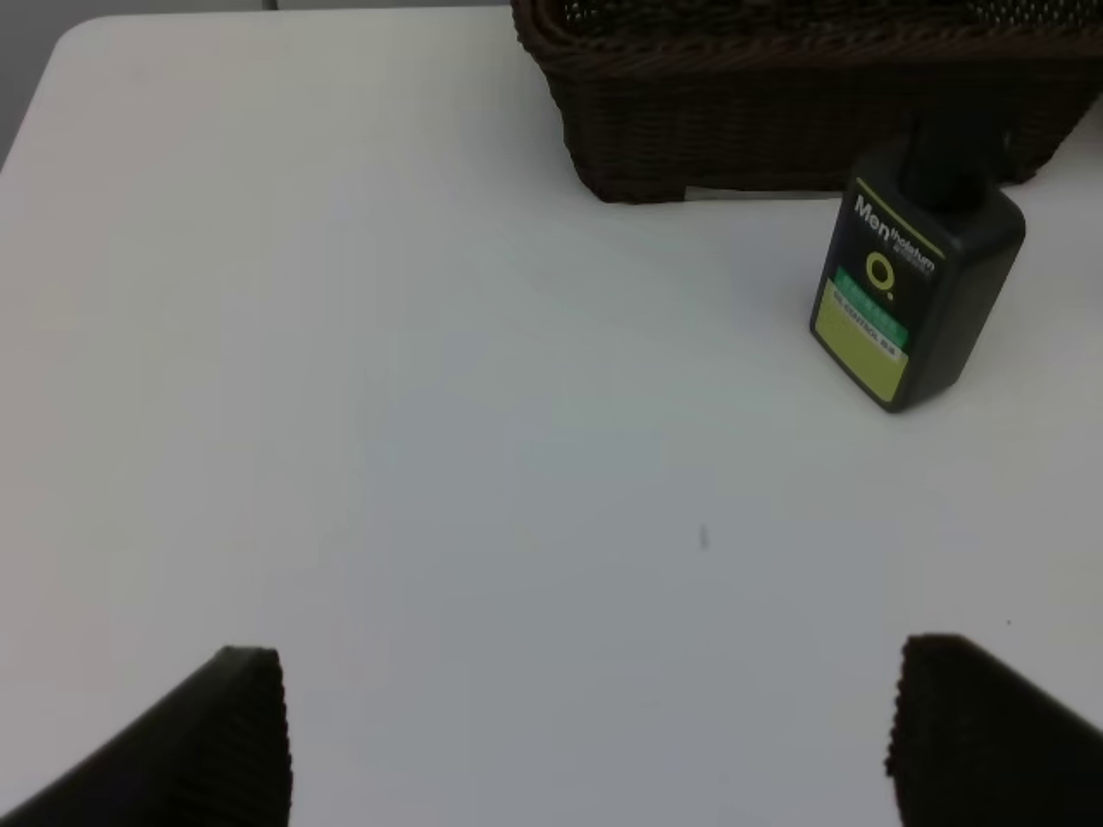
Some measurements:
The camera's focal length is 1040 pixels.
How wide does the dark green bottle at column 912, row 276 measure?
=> Approximately 6.5 centimetres.
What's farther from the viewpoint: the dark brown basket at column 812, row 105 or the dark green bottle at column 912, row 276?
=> The dark brown basket.
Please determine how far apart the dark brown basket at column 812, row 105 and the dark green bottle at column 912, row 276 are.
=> Approximately 12.3 centimetres.
